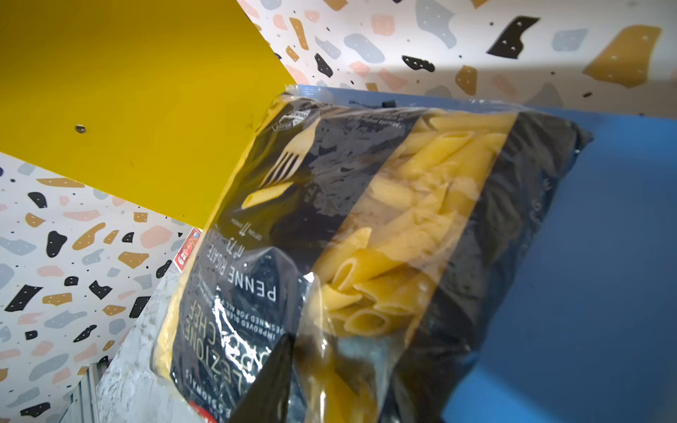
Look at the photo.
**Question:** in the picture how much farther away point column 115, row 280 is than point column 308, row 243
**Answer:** 44.0 cm.

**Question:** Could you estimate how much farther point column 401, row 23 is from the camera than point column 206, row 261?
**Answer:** 12.7 cm.

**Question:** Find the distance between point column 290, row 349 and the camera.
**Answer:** 8.6 cm.

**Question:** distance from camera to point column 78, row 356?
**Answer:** 54.0 cm.

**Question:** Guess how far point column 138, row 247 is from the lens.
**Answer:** 55.8 cm.

